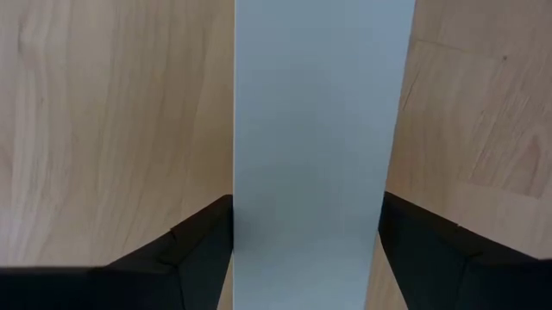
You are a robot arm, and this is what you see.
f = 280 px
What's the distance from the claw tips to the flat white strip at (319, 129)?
~37 mm
